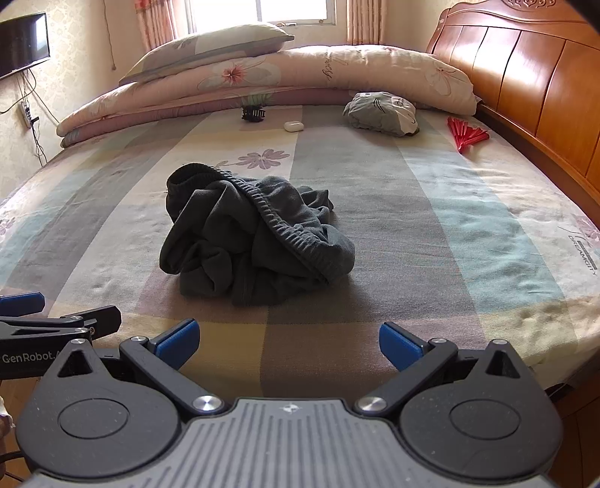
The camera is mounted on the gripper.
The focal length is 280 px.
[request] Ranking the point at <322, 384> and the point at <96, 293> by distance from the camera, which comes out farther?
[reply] the point at <96, 293>
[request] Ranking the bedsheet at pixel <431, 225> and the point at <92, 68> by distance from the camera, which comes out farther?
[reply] the point at <92, 68>
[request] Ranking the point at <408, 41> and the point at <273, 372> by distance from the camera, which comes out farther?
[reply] the point at <408, 41>
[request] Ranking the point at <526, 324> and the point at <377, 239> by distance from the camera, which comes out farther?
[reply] the point at <377, 239>
